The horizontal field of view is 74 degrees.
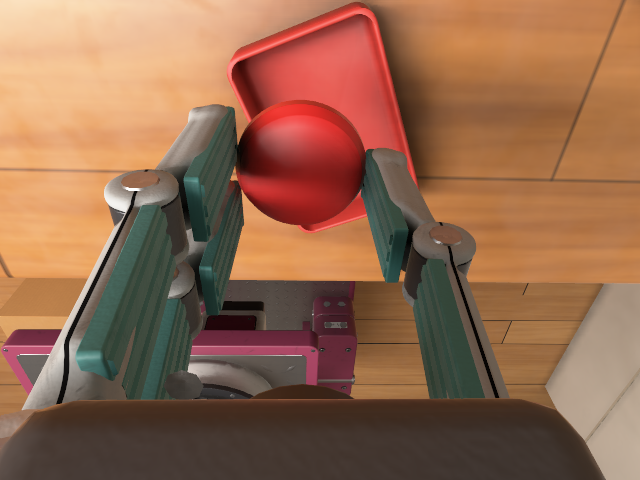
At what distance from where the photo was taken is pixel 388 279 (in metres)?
0.113

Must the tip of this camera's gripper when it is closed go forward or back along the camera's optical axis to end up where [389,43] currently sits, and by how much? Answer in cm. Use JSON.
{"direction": "forward", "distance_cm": 13.2}

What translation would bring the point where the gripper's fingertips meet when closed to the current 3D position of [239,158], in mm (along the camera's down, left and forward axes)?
(-13, 20, 4)

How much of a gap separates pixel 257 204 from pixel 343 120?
40 millimetres

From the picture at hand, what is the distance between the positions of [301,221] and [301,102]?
0.130 ft

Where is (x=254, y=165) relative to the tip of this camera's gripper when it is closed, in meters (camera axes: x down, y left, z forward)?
(-0.010, 0.015, 0.002)

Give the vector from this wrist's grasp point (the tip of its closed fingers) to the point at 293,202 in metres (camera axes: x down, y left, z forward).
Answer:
(0.001, 0.003, 0.011)

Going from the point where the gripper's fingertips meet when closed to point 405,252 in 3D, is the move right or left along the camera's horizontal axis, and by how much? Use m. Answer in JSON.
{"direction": "right", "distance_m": 0.029}

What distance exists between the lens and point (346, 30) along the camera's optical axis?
0.841 feet

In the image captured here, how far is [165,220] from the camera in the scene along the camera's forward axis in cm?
8.6

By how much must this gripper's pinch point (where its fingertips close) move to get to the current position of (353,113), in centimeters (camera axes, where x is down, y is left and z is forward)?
(-7.2, -2.8, 15.5)

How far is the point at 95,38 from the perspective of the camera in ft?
0.846

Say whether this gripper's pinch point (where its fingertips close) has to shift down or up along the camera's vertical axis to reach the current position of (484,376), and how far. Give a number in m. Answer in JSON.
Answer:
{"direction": "down", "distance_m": 0.036}

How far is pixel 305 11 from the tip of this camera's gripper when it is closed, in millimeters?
172

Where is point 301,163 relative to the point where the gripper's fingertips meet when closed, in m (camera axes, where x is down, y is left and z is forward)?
(-0.011, 0.000, 0.002)

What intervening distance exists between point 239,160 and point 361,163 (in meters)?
0.039

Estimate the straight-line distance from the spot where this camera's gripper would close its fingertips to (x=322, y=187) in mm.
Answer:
11

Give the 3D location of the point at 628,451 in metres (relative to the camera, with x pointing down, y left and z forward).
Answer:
(0.734, -1.071, 1.468)

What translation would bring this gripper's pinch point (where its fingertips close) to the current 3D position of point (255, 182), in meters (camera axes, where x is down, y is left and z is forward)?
(-0.005, 0.015, 0.006)

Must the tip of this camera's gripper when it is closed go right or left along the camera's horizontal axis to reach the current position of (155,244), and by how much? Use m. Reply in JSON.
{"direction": "left", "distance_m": 0.025}
